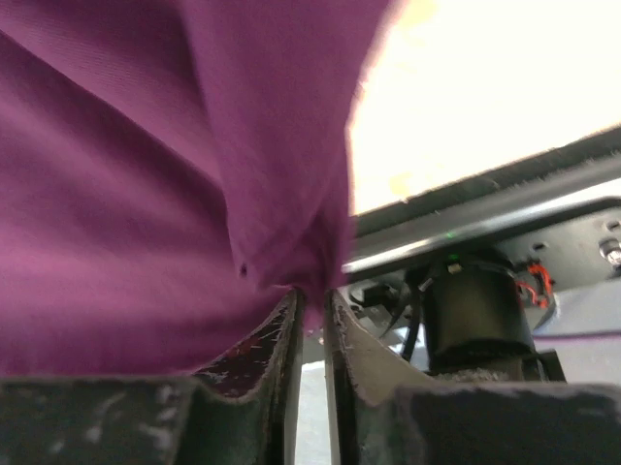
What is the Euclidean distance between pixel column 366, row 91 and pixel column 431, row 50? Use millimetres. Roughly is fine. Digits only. 32
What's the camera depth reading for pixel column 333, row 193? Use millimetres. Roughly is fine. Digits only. 187
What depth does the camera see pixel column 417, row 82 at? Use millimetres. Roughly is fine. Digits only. 185
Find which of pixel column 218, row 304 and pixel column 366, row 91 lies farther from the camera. pixel column 218, row 304
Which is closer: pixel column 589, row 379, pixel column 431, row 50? pixel column 431, row 50
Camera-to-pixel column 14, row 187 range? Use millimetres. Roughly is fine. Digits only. 209
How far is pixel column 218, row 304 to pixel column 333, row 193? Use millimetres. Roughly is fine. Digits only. 107
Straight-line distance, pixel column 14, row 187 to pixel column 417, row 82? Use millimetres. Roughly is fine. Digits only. 200
